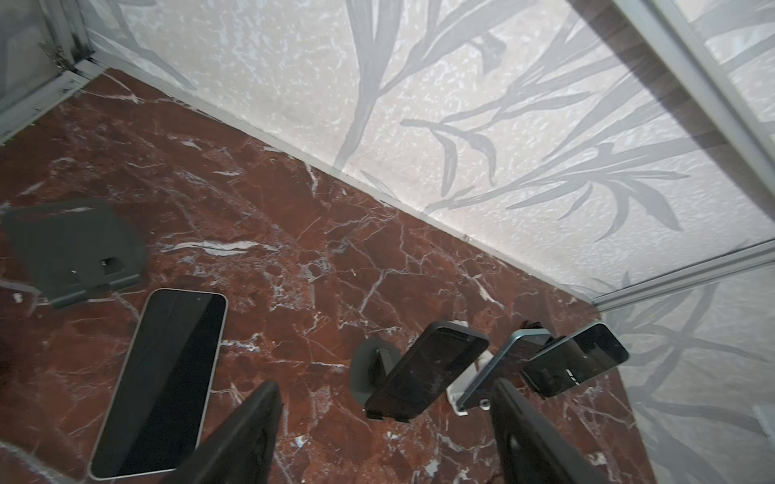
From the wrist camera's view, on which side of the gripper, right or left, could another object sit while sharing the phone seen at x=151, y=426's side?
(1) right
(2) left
(2)
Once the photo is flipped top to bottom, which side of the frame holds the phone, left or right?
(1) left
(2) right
(1)
